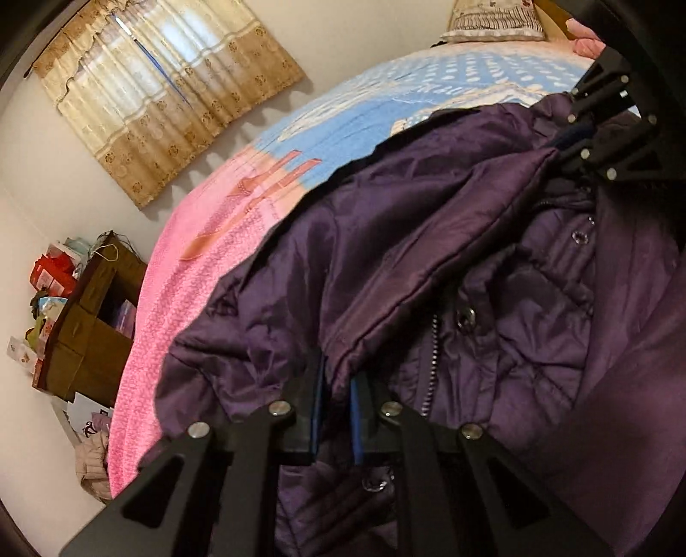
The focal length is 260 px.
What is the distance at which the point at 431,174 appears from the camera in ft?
0.48

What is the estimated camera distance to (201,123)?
113.1 cm

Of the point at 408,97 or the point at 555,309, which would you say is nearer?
the point at 555,309

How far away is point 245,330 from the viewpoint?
0.15 metres

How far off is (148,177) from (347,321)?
5.596 ft

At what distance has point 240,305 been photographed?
15.9cm

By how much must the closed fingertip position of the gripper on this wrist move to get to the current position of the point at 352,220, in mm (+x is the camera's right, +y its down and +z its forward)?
(10, -76, 13)

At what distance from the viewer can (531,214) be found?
11.5cm

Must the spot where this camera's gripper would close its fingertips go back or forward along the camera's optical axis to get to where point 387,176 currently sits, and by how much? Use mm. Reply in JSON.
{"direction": "forward", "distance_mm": 26}

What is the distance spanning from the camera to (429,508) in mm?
40

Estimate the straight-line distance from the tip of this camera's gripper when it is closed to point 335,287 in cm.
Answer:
3.8

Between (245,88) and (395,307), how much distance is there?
163.8 centimetres

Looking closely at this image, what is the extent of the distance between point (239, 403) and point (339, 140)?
0.39 m

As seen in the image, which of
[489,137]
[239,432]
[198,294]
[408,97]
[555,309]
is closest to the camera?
[239,432]

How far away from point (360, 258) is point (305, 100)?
168.6 centimetres

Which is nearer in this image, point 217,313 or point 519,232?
point 519,232

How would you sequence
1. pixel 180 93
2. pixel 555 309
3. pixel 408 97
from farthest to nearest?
pixel 180 93
pixel 408 97
pixel 555 309

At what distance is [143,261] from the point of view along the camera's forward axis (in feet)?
4.89

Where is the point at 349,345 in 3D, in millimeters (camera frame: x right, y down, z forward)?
(6, 21, 104)

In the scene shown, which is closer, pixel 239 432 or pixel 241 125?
pixel 239 432

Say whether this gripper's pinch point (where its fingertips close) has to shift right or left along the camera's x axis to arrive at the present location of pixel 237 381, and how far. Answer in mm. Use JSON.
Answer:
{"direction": "left", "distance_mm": 59}

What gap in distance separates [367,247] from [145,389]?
272 mm

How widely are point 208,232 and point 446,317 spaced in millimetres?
381

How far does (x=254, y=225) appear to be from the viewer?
316 mm

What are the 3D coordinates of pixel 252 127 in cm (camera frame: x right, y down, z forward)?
(-50.3, -101.7, 131.4)

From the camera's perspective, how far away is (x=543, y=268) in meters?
0.11

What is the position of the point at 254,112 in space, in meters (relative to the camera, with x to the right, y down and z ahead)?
(-0.486, -1.096, 1.254)
